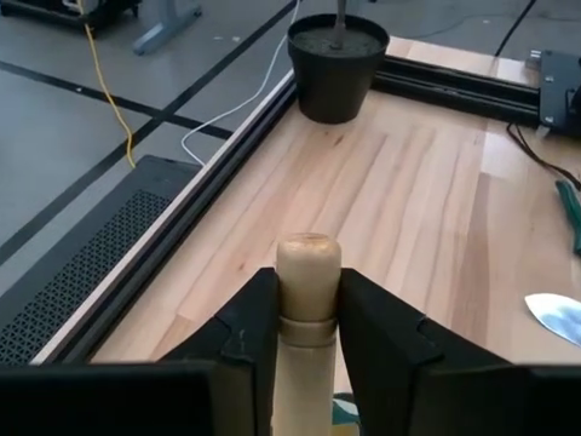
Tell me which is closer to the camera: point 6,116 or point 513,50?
point 6,116

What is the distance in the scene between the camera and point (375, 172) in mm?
452

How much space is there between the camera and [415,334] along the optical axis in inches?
2.68

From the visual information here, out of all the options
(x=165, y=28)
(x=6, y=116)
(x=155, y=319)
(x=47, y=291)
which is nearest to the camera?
(x=155, y=319)

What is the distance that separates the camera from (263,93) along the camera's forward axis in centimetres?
211.7

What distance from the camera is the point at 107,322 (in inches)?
11.92

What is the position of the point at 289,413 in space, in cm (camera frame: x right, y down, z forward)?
(0.0, 5.3, 10.6)

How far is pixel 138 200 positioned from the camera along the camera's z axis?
626 mm

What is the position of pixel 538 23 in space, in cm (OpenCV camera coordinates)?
(176.5, -138.8, 286.6)

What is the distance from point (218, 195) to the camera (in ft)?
1.360

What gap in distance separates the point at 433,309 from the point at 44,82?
247.6 centimetres

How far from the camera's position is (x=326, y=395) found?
0.348 ft

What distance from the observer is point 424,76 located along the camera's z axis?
578 mm

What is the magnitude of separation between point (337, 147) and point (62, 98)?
2.069 meters

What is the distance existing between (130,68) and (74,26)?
0.662 metres

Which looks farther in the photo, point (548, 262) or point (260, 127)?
point (260, 127)

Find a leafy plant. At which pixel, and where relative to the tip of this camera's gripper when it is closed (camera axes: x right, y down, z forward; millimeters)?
(338, 53), offset (51, -212, 353)

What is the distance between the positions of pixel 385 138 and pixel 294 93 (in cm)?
13.8
